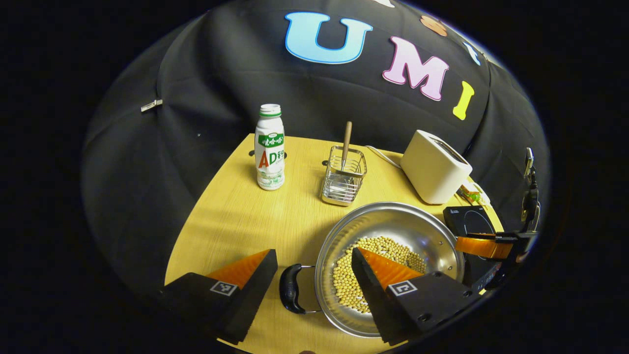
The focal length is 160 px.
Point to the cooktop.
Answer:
[467,221]

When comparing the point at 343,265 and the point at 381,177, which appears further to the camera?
the point at 381,177

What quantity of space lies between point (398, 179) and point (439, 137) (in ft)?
1.858

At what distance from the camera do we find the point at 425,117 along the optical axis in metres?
0.583

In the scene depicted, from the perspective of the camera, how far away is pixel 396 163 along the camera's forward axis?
1.718 ft

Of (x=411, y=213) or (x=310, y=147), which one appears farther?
(x=310, y=147)

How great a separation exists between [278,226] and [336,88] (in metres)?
0.569

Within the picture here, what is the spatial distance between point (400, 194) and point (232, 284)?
44.0cm

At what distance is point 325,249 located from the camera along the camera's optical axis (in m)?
0.179

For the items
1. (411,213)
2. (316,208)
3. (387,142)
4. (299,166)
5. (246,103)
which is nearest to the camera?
(411,213)

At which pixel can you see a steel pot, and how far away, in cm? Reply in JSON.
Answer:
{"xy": [393, 221], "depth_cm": 26.4}

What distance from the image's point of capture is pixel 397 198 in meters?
0.380

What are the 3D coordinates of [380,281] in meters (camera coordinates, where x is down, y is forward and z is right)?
(0.080, 0.079, 0.046)

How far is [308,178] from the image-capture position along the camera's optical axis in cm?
39.0

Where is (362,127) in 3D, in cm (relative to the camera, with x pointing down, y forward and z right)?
(-26.0, 62.4, 21.1)

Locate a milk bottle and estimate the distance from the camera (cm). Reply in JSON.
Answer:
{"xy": [270, 148], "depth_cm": 26.7}

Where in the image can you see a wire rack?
(344,177)

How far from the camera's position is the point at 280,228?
0.862 ft

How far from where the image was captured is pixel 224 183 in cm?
32.4

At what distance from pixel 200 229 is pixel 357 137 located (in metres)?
0.676

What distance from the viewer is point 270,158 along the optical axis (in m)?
0.279
